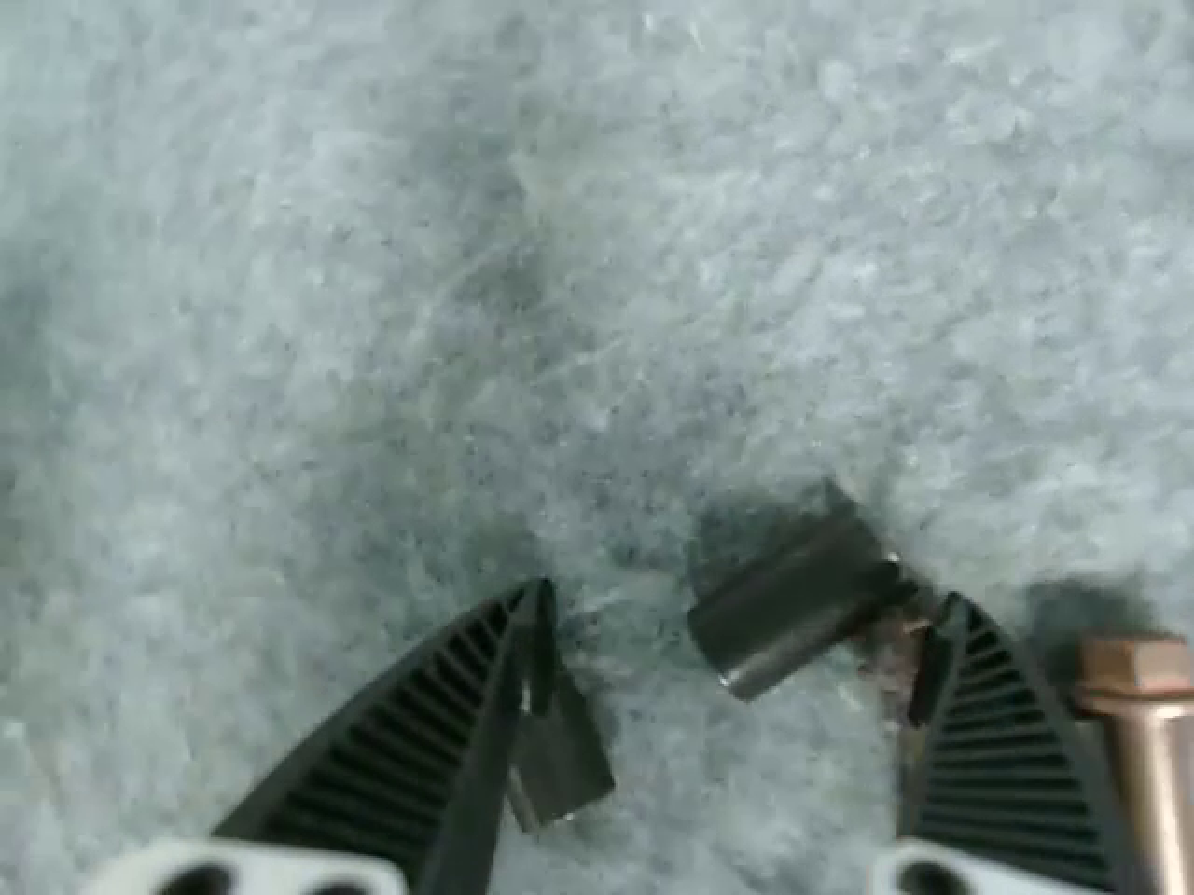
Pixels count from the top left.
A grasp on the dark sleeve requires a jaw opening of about 17mm.
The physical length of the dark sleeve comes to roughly 32mm.
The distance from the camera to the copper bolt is 114mm.
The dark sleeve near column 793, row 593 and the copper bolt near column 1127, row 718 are 47mm apart.
